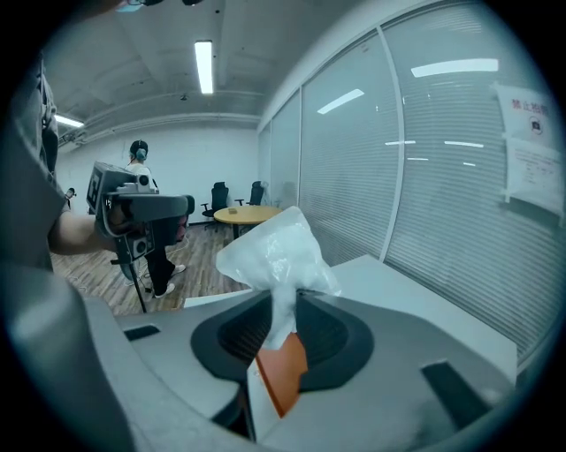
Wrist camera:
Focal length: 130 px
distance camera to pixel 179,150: 2.55 meters.
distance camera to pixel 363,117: 0.67 meters.
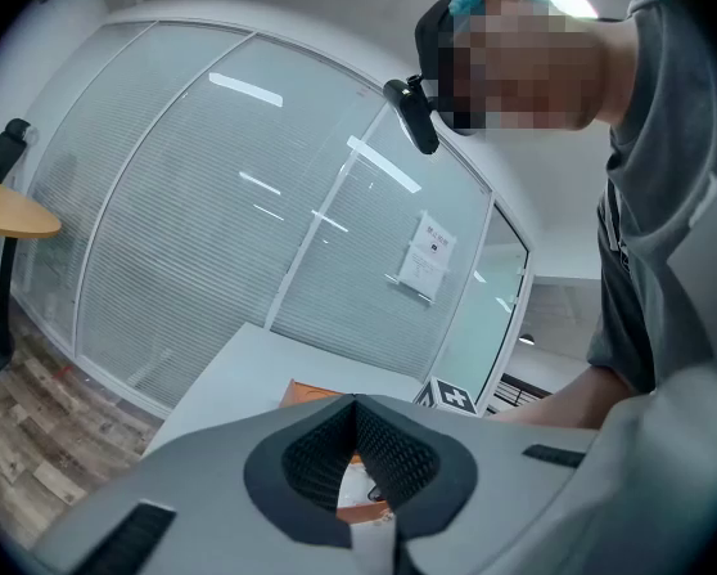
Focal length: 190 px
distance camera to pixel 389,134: 1.02 meters.
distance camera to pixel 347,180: 0.96 meters.
